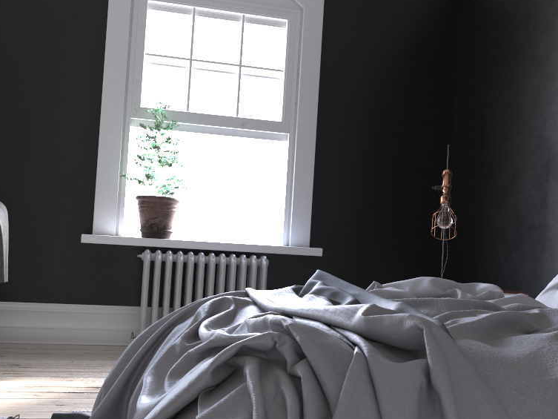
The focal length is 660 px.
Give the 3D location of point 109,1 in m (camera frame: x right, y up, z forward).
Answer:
(-1.40, 1.71, 5.46)

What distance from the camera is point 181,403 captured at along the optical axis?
1.75m

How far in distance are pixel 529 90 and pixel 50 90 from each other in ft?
12.6

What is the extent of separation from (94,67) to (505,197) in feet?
11.7

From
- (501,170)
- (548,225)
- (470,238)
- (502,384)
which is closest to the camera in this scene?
(502,384)

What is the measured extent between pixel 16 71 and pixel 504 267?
4266 mm

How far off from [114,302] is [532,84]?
3795 mm

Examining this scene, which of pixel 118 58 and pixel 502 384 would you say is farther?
pixel 118 58

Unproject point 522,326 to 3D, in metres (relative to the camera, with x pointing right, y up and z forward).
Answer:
(0.90, -0.44, 2.42)

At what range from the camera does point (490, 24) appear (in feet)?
18.9

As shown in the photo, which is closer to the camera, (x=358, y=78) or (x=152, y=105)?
(x=152, y=105)

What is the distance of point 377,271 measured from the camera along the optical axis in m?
6.06

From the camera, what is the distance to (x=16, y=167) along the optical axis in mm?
5386

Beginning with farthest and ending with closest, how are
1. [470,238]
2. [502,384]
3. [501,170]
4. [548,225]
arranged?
[470,238]
[501,170]
[548,225]
[502,384]

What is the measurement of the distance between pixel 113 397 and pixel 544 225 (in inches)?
133

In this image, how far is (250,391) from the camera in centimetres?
161

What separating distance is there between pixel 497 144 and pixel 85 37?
3.56 metres

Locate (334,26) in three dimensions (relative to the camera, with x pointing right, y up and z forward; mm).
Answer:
(510, 1676, 6049)

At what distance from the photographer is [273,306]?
241 centimetres

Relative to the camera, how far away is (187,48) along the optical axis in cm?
565

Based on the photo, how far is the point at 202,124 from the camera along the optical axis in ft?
18.5

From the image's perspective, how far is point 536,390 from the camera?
1783 millimetres

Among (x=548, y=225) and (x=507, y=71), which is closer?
(x=548, y=225)
